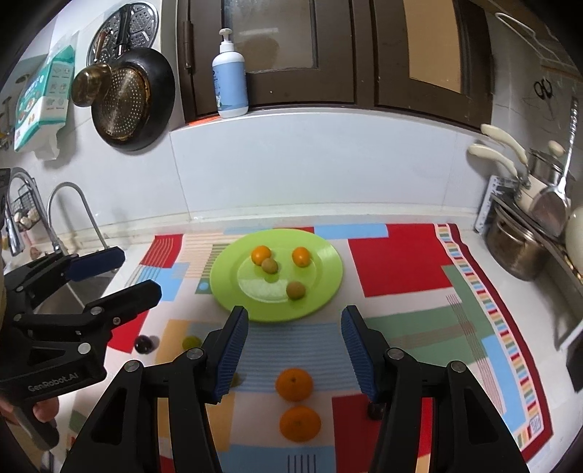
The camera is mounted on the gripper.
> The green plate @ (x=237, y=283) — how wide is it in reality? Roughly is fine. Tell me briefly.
About 21 cm across.
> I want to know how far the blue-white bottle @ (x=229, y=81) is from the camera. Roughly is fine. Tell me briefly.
Approximately 30 cm.
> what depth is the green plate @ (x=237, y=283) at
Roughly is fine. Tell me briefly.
36 cm.
